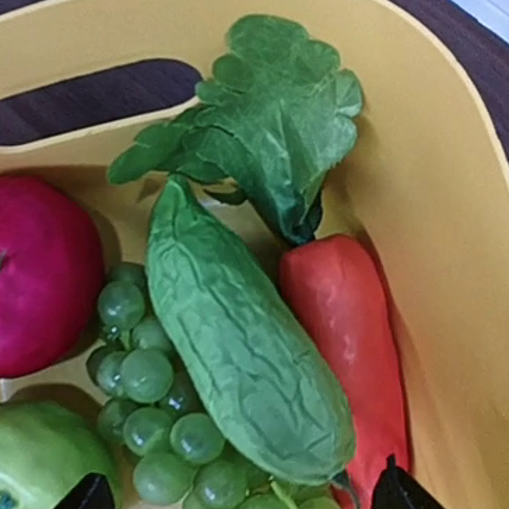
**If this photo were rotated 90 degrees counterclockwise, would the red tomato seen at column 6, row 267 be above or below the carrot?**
Below

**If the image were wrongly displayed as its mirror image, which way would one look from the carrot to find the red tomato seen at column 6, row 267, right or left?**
Right

